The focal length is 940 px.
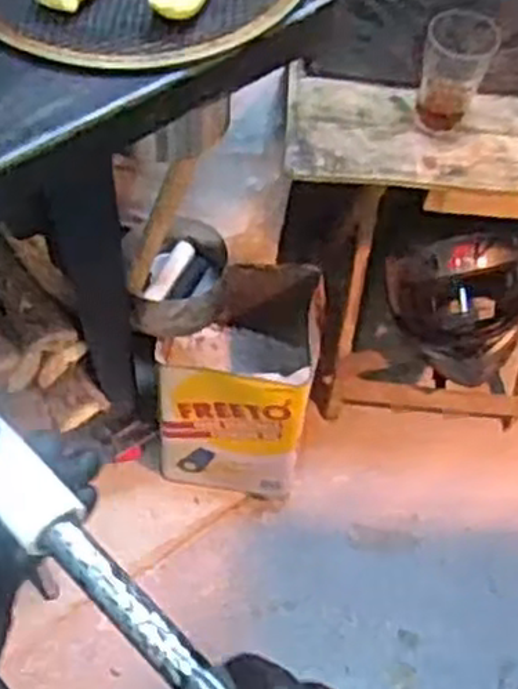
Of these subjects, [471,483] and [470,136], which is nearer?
[470,136]

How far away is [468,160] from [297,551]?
73.6cm

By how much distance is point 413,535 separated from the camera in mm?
1681

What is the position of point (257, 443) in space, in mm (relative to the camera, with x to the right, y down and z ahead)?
(-3, 168, 1565)

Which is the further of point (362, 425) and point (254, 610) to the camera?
point (362, 425)

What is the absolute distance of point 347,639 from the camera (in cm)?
157.6

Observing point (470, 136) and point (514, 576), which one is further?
point (514, 576)

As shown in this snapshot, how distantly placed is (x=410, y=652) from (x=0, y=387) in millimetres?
815

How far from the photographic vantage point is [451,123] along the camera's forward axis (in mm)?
1265

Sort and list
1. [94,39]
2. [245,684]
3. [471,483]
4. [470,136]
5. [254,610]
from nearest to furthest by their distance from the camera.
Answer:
[245,684]
[94,39]
[470,136]
[254,610]
[471,483]

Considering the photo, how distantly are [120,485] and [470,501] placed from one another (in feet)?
2.207

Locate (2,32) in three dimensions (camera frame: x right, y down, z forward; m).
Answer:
(-0.164, -0.195, 0.620)

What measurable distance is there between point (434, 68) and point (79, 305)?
0.554m

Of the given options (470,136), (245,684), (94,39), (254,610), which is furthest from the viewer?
(254,610)

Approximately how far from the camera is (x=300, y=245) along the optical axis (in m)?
2.241

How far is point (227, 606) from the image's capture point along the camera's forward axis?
1.623m

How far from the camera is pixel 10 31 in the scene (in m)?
0.621

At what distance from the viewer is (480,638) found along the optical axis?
1.601 m

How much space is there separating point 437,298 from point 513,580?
52.2cm

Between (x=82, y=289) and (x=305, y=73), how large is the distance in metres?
0.423

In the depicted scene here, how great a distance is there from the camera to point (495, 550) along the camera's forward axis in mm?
1702

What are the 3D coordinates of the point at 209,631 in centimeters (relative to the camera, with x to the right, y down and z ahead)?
(-8.7, 50.7, 160.4)

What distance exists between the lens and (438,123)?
1.280 meters
